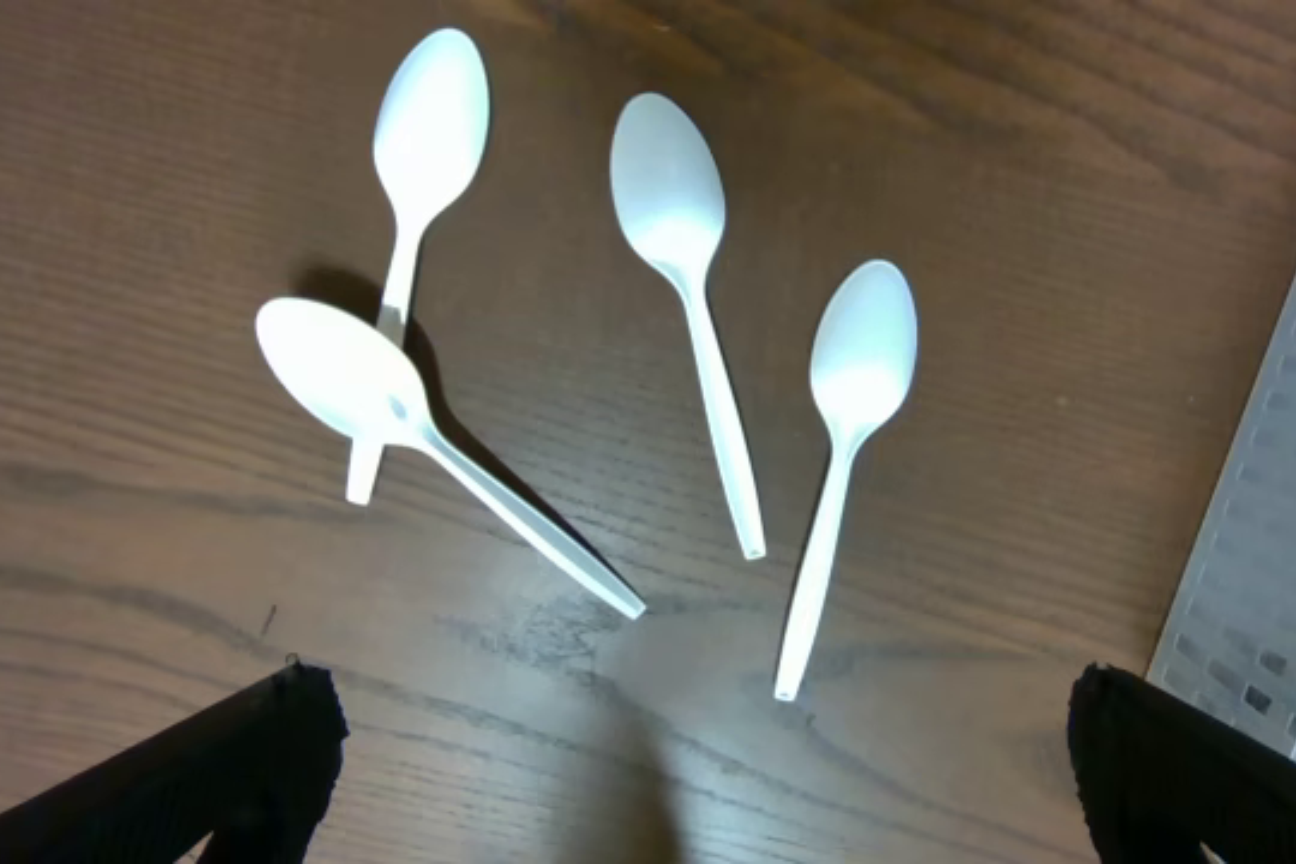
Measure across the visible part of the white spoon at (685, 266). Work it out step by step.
Physical size ≈ 16.8 cm
Edges: (642, 94), (758, 555)
Size in pixels = √((758 − 642)² + (555 − 94)²) = 475 px
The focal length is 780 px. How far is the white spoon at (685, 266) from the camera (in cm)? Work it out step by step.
Distance from the camera = focal length × physical size / size in pixels = 780 × 16.8 / 475 = 27.6 cm
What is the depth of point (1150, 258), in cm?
27.8
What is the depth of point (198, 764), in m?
0.070
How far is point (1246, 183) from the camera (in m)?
0.274
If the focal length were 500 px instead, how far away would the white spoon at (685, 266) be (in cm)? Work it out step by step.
Distance from the camera = focal length × physical size / size in pixels = 500 × 16.8 / 475 = 17.7 cm
